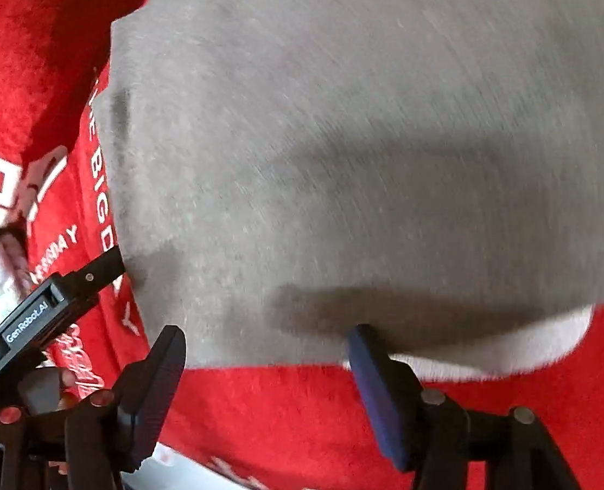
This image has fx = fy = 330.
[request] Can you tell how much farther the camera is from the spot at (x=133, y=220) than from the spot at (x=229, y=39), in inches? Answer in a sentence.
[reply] Subtracting the depth of the spot at (x=229, y=39) from that of the spot at (x=133, y=220) gives 2 inches.
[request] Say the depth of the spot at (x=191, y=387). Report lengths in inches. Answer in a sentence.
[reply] From the viewpoint of this photo, the spot at (x=191, y=387) is 9 inches away.
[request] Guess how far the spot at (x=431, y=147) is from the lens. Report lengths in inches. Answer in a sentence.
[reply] The picture puts the spot at (x=431, y=147) at a depth of 4 inches.
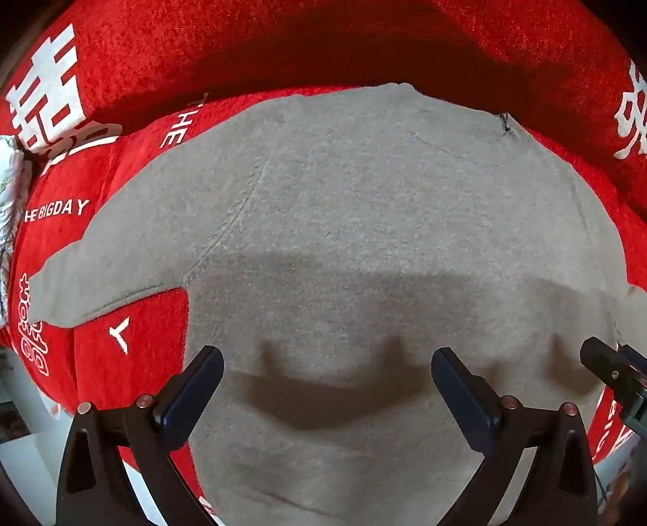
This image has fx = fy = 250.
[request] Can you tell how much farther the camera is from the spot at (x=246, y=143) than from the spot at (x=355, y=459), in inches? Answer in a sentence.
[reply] Subtracting the depth of the spot at (x=355, y=459) from that of the spot at (x=246, y=143) gives 2 inches.
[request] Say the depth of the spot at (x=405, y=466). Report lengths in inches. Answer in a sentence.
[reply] From the viewpoint of this photo, the spot at (x=405, y=466) is 5 inches away.
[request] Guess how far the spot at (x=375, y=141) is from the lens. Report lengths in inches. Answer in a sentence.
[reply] The picture puts the spot at (x=375, y=141) at a depth of 6 inches.
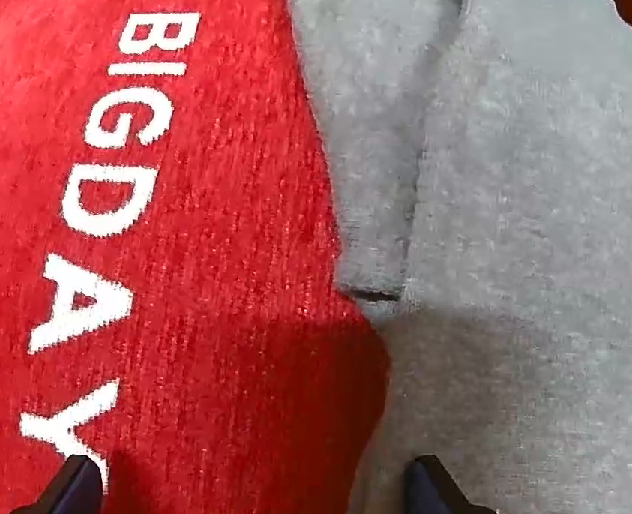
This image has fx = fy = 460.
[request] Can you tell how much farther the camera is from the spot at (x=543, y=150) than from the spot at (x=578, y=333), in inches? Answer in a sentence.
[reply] Subtracting the depth of the spot at (x=578, y=333) from that of the spot at (x=543, y=150) gives 1 inch.
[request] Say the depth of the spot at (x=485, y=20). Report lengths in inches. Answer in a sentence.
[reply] From the viewpoint of this photo, the spot at (x=485, y=20) is 7 inches away.
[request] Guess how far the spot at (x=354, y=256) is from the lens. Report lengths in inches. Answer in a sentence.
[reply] The picture puts the spot at (x=354, y=256) at a depth of 5 inches.
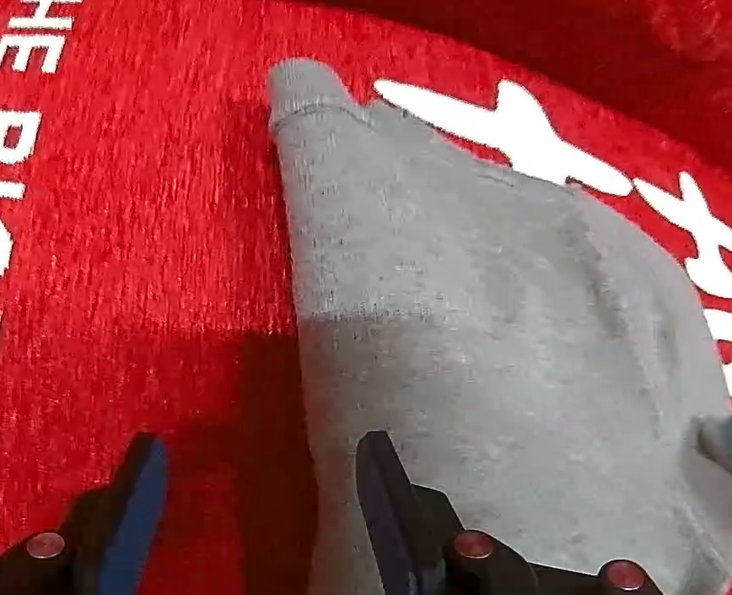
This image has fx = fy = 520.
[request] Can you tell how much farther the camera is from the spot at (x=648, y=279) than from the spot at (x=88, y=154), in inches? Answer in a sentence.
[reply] Subtracting the depth of the spot at (x=88, y=154) from that of the spot at (x=648, y=279) gives 2 inches.
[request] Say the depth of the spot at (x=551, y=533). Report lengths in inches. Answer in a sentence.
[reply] From the viewpoint of this photo, the spot at (x=551, y=533) is 6 inches away.
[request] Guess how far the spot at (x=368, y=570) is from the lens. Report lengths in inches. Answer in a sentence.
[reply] The picture puts the spot at (x=368, y=570) at a depth of 5 inches.
